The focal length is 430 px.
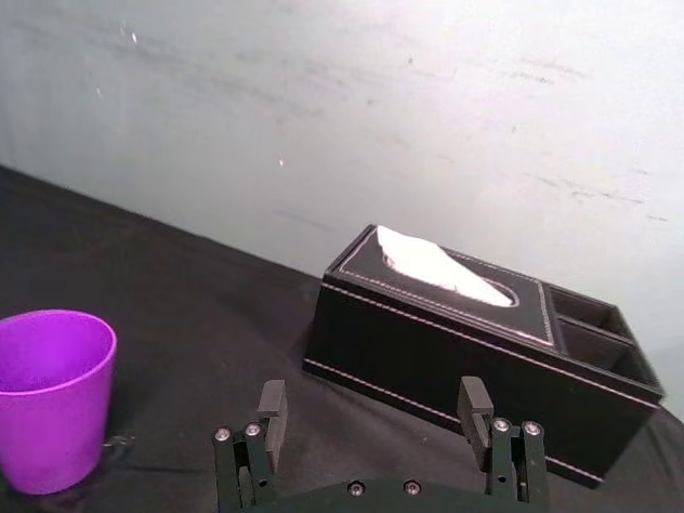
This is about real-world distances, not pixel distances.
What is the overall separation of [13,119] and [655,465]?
1.22 meters

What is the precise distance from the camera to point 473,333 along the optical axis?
0.29 meters

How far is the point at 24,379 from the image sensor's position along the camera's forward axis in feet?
0.78

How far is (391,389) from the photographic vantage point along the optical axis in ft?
1.09

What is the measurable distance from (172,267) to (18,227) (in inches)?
6.77

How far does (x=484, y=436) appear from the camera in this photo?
15.1 cm

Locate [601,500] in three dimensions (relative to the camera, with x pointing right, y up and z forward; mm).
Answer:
(186, -176, 299)

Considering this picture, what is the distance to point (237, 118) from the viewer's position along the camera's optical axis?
2.460ft

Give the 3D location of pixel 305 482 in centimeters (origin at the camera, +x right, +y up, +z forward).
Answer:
(-2.3, -14.1, 26.4)

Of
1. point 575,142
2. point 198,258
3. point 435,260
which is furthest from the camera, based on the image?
point 575,142

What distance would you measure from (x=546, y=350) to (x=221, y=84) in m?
0.68

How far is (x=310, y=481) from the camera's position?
26.5cm

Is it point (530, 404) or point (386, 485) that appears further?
point (530, 404)

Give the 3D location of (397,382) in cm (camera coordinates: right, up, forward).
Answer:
(4.3, -9.8, 32.8)

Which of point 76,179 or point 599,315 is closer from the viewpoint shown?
point 599,315

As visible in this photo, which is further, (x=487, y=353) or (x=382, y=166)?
(x=382, y=166)

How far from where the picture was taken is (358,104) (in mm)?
673

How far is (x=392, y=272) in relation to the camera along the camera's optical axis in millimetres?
339

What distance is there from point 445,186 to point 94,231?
48.7 centimetres

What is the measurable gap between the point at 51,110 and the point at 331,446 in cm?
94.1

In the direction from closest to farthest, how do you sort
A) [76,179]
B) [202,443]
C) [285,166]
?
1. [202,443]
2. [285,166]
3. [76,179]

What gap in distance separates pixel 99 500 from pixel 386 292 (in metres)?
0.21

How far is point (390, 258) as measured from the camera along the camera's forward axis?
348 mm
